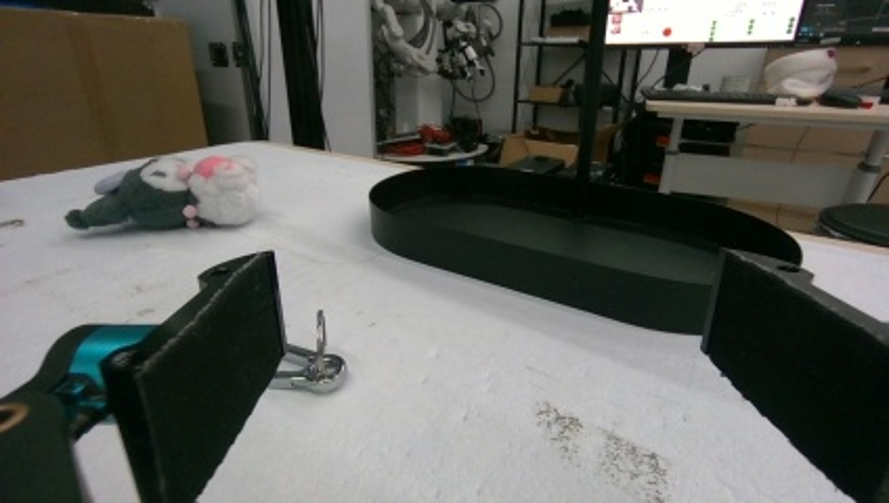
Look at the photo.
Tell me the actual length of the plush toy at pixel (168, 193). No need to be exact. -> Taking its longest dimension, the plush toy at pixel (168, 193) measures about 12 cm.
narrower than 8 cm, the plush toy at pixel (168, 193)? True or false? -> True
